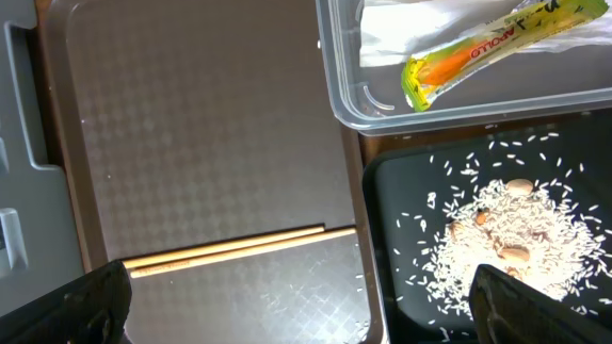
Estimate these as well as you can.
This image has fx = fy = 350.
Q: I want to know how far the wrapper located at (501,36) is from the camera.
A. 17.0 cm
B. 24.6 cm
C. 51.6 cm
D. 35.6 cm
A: B
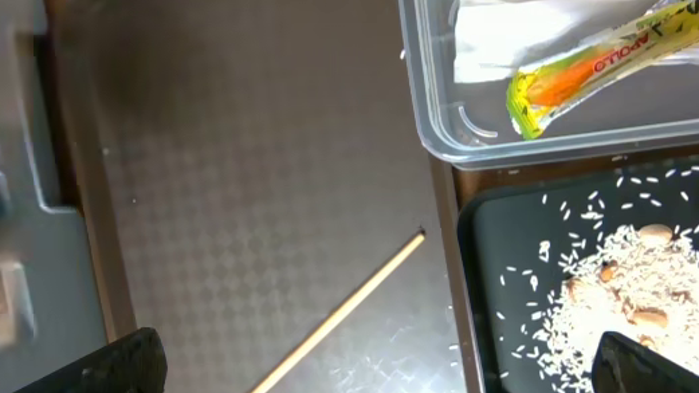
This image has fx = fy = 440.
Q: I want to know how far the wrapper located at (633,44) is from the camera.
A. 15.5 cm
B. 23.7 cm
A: B
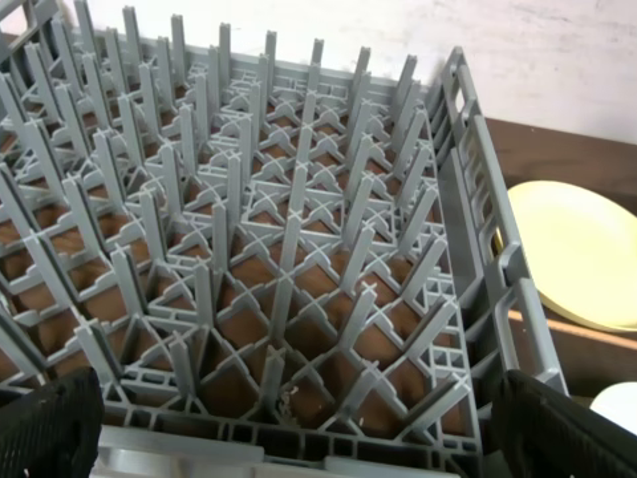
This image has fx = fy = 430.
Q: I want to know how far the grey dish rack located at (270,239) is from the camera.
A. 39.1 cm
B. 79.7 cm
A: A
